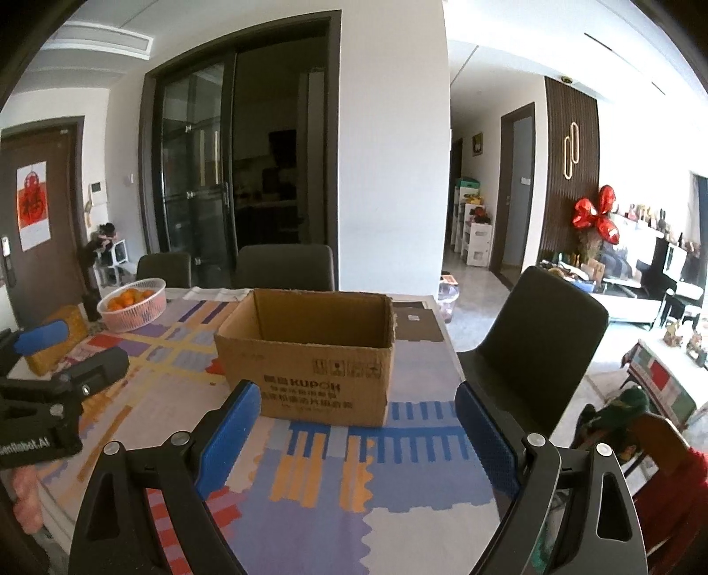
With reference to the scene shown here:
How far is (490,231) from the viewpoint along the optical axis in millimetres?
3283

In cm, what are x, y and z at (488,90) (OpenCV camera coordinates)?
(153.8, -252.4, 220.0)

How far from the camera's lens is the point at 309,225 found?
1726 millimetres

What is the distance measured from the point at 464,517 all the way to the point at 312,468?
0.206m

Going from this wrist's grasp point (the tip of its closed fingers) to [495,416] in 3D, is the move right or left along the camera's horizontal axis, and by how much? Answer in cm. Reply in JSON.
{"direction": "right", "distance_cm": 4.7}

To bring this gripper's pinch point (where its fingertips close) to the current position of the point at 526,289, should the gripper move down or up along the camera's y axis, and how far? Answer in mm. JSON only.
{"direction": "up", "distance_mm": 83}

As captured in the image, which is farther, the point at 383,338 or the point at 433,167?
the point at 433,167

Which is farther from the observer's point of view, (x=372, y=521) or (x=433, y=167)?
(x=433, y=167)

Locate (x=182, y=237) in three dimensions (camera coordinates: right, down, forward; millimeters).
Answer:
(-1348, -514, 1742)

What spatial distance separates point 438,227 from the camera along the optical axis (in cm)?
144.6

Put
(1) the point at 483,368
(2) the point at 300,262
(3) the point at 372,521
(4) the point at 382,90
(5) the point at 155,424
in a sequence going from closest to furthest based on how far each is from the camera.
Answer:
(3) the point at 372,521, (5) the point at 155,424, (1) the point at 483,368, (2) the point at 300,262, (4) the point at 382,90

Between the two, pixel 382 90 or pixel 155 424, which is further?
pixel 382 90

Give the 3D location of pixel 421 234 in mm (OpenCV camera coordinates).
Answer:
(353, -395, 1471)

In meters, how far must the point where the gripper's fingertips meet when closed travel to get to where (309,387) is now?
0.232

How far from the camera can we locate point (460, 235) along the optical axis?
3.855 meters

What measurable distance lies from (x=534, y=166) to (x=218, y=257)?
9.635ft

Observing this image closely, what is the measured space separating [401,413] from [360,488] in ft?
0.478

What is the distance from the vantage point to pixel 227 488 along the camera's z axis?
0.262 metres

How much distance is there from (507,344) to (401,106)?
127.1cm

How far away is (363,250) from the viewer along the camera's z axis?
1.539 meters

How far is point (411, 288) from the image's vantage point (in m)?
1.621

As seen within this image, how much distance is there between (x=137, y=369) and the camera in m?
0.448

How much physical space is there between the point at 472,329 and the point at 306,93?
212.0 centimetres

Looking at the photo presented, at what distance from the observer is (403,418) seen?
1.290 feet

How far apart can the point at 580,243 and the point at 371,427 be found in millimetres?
2764

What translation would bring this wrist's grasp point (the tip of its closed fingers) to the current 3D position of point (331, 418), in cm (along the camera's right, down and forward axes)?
(-4.0, 12.8, 24.0)

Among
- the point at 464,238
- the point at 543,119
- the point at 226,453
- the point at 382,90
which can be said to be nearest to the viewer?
the point at 226,453
